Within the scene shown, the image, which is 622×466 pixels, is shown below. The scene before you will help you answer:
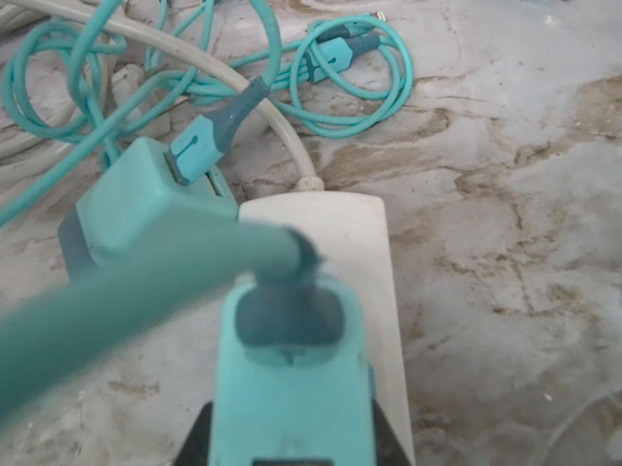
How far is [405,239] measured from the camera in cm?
17.6

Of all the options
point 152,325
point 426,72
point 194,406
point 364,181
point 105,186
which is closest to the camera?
point 152,325

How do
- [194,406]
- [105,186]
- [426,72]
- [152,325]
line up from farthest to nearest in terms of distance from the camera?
1. [426,72]
2. [194,406]
3. [105,186]
4. [152,325]

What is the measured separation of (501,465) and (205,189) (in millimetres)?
121

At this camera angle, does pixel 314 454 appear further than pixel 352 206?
No

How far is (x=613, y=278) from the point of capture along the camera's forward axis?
167 millimetres

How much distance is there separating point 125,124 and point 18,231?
0.06 meters

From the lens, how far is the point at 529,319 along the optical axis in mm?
162

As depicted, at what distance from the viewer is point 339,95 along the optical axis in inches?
8.10

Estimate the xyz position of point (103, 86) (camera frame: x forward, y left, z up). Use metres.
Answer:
(0.185, 0.093, 0.061)

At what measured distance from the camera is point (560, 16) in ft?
0.72

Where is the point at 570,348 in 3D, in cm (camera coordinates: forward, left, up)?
(15.9, -8.7, -3.5)

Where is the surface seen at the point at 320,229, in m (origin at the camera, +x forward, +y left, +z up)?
(0.145, -0.003, 0.002)

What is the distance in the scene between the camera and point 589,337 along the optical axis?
0.524 feet

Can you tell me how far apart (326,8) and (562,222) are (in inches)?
5.97

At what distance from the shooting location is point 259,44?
221 millimetres

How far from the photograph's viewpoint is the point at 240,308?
0.07 metres

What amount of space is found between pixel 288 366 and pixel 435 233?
0.12m

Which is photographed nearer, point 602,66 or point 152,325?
point 152,325

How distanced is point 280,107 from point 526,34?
0.13 metres

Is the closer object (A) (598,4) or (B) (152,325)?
(B) (152,325)

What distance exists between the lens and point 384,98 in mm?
202

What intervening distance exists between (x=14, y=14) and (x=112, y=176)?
167mm
